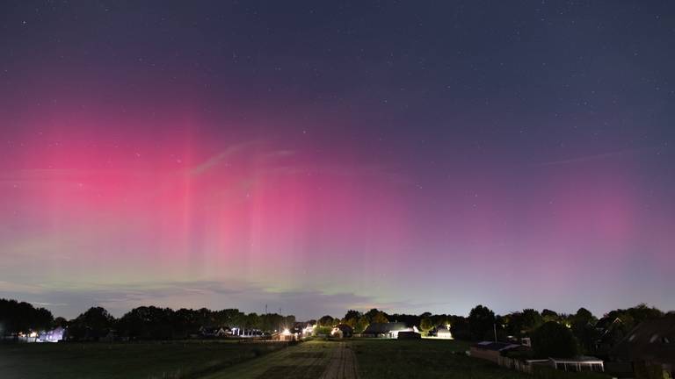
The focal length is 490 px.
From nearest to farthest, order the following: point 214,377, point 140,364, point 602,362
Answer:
point 214,377 → point 602,362 → point 140,364

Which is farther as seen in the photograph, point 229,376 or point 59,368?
point 59,368

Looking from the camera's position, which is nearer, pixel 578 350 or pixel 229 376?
pixel 229 376

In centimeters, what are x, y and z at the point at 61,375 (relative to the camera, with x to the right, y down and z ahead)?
(-3397, 2302, 6062)

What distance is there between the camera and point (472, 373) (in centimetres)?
6041

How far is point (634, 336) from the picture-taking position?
78.7m

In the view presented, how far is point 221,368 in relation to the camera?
65375 millimetres

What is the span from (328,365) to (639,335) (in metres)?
49.4

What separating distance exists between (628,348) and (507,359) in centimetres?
2376

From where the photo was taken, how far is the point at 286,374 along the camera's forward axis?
57250 millimetres

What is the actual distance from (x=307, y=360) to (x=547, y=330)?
36.5 meters

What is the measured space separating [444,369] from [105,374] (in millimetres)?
43011

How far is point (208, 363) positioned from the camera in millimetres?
69000

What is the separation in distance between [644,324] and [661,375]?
26.8m

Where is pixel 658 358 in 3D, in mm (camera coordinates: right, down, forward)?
(44337, 23351, 67875)

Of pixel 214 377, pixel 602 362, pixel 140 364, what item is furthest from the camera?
pixel 140 364

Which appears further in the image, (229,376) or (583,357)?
(583,357)

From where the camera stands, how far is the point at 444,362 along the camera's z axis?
245ft

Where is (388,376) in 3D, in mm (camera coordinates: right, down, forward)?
(5649, 20616, 54031)

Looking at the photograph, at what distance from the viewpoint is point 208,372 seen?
5959 cm

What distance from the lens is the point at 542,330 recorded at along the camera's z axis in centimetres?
7325

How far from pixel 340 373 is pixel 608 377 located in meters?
27.9

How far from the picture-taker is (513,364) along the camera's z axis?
66.0 metres
